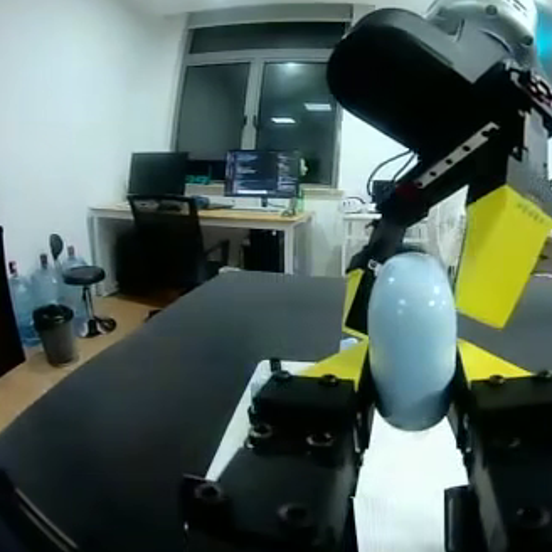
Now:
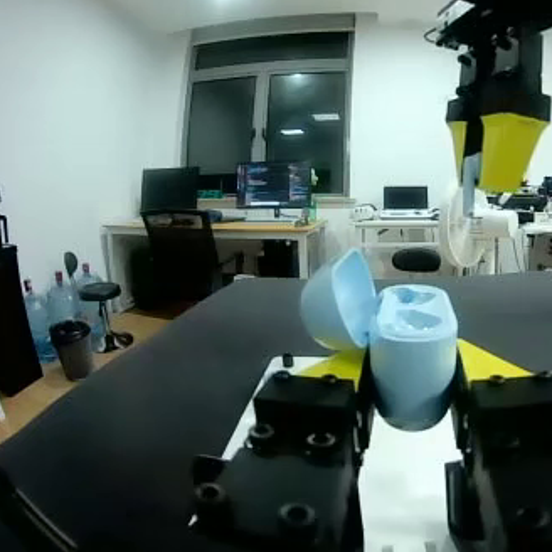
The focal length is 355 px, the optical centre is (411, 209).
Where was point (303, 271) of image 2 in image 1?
[289, 262]
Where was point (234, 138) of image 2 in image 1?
[225, 125]
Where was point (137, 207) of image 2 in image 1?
[124, 191]
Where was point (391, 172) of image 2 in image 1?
[380, 165]
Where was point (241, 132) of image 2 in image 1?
[232, 118]
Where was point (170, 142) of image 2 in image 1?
[161, 125]
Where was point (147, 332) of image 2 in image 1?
[131, 319]
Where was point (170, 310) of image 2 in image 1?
[154, 296]
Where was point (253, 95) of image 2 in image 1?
[246, 81]
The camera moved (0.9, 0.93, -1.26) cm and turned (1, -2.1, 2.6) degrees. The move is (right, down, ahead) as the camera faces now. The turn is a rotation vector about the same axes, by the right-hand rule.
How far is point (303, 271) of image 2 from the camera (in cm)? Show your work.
Match in image 1: (289, 262)
Lens distortion: too large to triangulate
Depth ≈ 204.4 cm
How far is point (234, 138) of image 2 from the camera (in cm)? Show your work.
Match in image 1: (225, 125)
Lens distortion: too large to triangulate
Depth ≈ 279.9 cm
